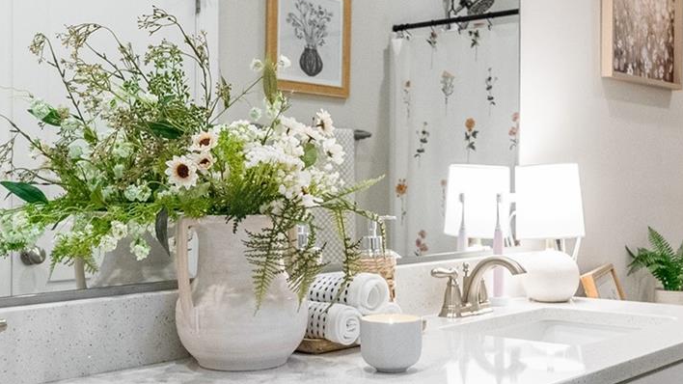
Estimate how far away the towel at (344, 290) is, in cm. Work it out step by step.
Edges: (311, 283), (391, 300)
Real size ≈ 14.6 cm
Size in the image = √((391 − 311)² + (300 − 283)²) = 82 px
Focal length ≈ 880 px
Depth = focal length × real size / size in the image = 880 × 14.6 / 82 = 156.7 cm
